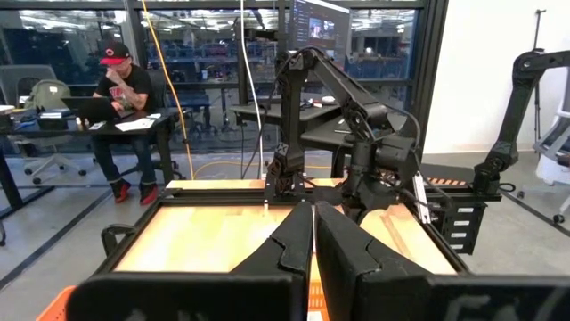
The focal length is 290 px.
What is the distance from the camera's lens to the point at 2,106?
7.081 ft

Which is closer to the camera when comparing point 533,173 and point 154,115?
point 154,115

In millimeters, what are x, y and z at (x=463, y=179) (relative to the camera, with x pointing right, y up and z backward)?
(529, -48, -860)

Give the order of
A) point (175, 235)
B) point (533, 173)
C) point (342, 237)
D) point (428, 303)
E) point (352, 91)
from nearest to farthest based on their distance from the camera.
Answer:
point (428, 303) → point (342, 237) → point (352, 91) → point (175, 235) → point (533, 173)

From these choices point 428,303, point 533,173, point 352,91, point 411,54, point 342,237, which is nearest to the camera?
point 428,303

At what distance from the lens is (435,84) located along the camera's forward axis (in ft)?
10.469

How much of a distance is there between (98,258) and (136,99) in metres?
1.108

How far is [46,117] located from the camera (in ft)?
6.375

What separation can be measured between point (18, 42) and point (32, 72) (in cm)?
59.1

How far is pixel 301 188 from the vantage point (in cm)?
82.8

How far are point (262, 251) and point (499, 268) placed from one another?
2.209 meters

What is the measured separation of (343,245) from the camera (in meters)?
0.070

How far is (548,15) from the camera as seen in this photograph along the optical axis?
290.0cm

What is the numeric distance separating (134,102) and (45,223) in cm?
118.8

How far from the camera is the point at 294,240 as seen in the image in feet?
0.236

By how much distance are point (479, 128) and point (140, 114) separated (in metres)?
3.574

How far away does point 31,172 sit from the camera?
9.510 feet

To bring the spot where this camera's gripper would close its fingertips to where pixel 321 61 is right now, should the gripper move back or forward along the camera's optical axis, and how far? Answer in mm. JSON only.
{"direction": "forward", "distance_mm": 517}

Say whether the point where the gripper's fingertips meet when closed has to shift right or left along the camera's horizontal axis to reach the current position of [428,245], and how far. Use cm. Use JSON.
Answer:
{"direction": "right", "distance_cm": 30.1}

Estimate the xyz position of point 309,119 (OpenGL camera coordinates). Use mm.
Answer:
(94, 190, -1229)

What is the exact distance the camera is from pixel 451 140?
342.4 cm

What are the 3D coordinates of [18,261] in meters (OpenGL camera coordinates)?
(-1.723, -0.627, -1.828)

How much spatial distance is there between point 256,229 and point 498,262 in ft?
6.006

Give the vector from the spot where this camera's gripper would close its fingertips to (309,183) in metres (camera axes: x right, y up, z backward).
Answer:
(0.054, -0.038, -0.735)

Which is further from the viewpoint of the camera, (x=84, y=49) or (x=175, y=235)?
(x=84, y=49)

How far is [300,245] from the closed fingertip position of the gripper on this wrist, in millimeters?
41
